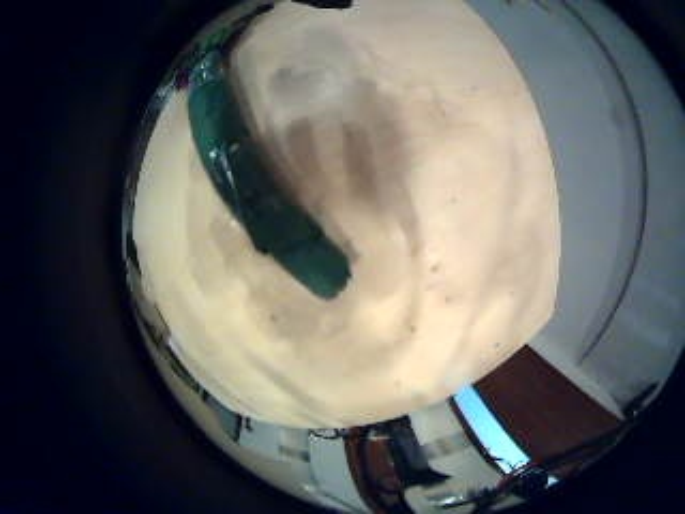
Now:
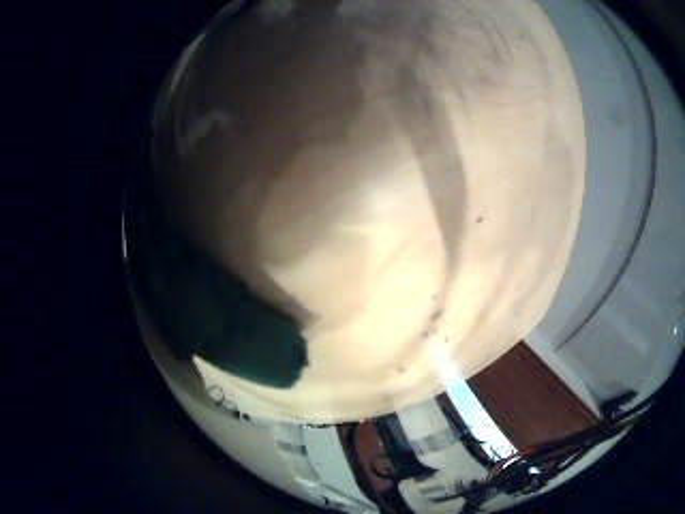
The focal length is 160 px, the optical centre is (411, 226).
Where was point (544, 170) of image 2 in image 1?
[497, 176]
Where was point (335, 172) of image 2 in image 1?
[379, 182]
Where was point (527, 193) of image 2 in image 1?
[484, 191]
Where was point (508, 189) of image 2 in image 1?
[467, 189]
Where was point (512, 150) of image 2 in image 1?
[467, 167]
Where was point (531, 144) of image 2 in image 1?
[482, 162]
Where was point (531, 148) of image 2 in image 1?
[482, 164]
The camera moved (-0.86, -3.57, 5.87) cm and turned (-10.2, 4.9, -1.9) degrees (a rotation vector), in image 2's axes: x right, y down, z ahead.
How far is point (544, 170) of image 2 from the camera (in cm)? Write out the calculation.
Match in image 1: (497, 176)
Lens distortion: too large to triangulate
Depth by eye ≈ 7.7 cm
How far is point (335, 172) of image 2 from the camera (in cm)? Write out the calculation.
Match in image 1: (379, 182)
Lens distortion: too large to triangulate
Depth by eye ≈ 4.3 cm
